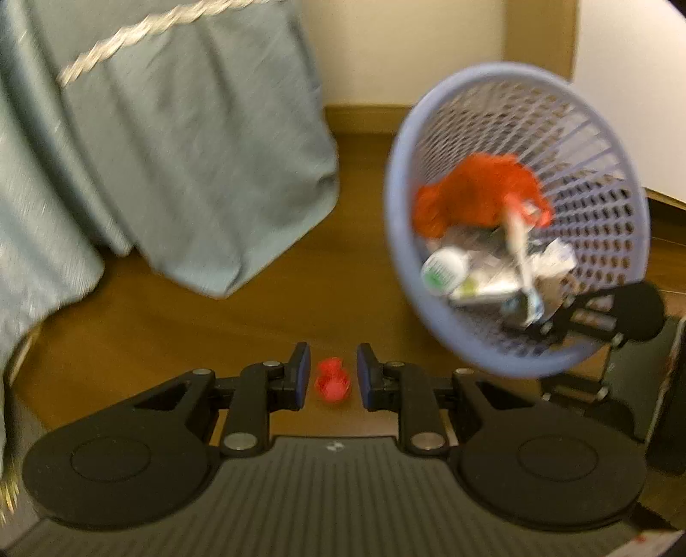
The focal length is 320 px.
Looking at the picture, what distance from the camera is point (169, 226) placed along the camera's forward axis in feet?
1.19

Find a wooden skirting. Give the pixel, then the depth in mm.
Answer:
(365, 116), 634 mm

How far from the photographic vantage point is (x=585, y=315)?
0.589 feet

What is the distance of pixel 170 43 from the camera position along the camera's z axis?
22.4 cm

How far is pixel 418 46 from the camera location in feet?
1.60

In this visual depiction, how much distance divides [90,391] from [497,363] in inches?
17.66

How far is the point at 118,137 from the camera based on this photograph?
26.4cm

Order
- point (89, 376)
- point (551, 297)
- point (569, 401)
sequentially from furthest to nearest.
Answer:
point (89, 376) → point (551, 297) → point (569, 401)

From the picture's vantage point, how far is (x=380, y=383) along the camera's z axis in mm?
104

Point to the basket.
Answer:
(609, 206)

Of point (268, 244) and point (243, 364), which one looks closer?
point (243, 364)

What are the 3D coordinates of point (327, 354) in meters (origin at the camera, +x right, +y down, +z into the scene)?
(-0.019, 0.075, 0.333)

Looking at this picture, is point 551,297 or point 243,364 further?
point 243,364

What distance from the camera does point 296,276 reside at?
0.41 metres

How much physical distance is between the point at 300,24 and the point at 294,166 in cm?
20.2

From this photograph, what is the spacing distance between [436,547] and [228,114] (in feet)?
1.31

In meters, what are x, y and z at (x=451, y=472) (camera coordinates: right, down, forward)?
(0.021, 0.037, 0.052)

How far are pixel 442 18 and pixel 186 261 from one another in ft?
1.99

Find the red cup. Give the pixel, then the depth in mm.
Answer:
(332,384), 298 mm

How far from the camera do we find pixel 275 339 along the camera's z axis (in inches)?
13.75
